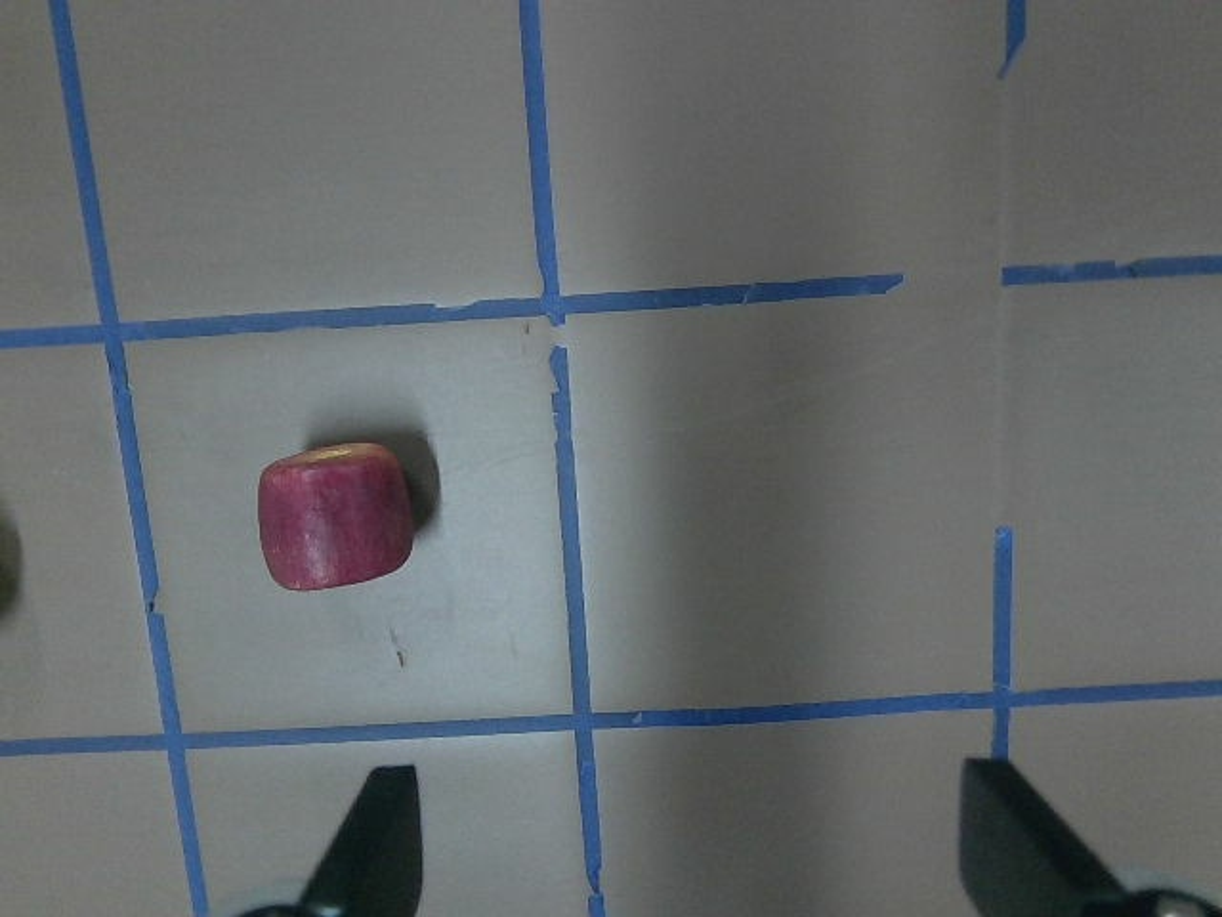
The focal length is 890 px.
**Please work out how wide the red apple is. Answer in cm. Just the number.**
7.1

**Guess how far the red apple is from the lens. Answer in cm. Just the number.**
42.3

